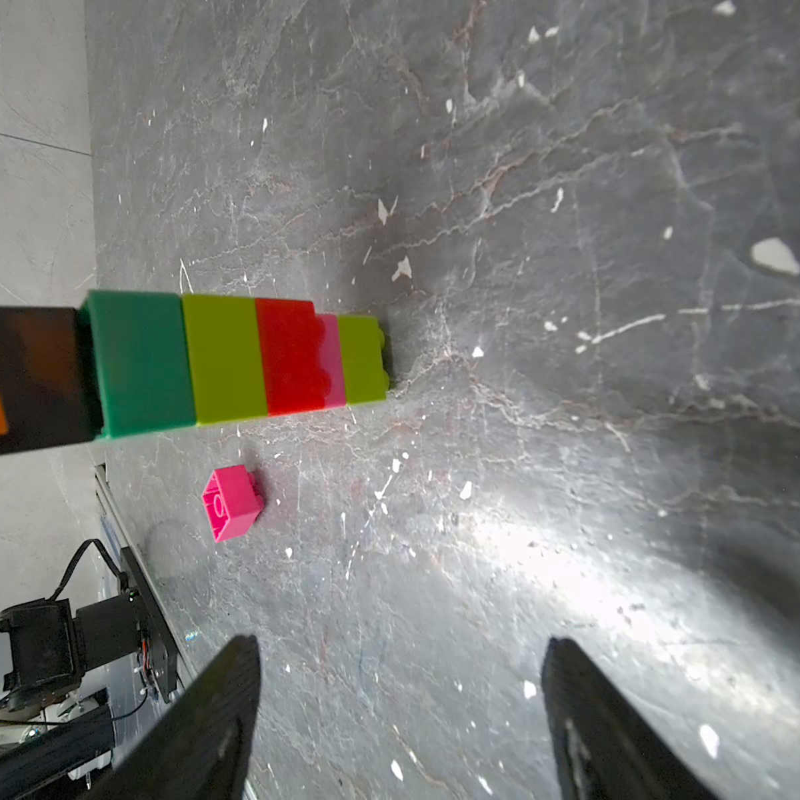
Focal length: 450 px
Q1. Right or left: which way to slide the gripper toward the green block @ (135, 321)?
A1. Left.

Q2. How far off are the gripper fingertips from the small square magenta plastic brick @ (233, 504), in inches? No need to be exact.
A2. 8 inches.

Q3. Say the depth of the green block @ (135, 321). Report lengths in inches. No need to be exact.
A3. 4 inches.

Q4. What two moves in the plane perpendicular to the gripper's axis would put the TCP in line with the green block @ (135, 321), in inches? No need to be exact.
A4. 3 inches to the left; 2 inches up.

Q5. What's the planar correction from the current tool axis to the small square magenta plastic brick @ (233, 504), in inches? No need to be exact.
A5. 4 inches to the left; 3 inches down.

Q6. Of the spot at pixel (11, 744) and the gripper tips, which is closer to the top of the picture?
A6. The gripper tips.

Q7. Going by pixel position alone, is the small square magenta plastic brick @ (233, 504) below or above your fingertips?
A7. Above.

